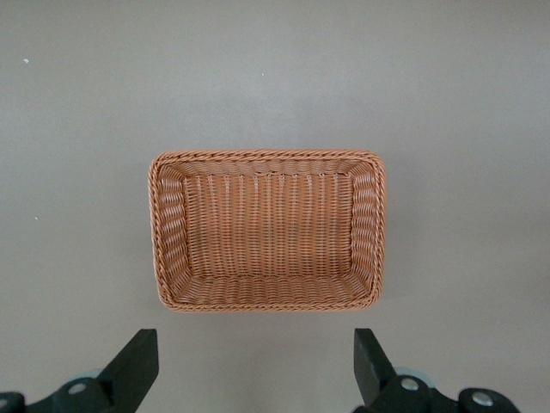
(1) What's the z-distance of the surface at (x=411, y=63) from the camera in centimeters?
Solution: Around 51.2 centimetres.
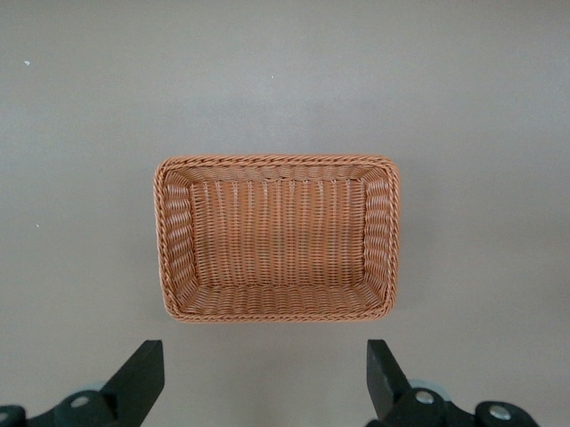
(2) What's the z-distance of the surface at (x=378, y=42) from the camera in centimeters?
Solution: Around 50.6 centimetres.
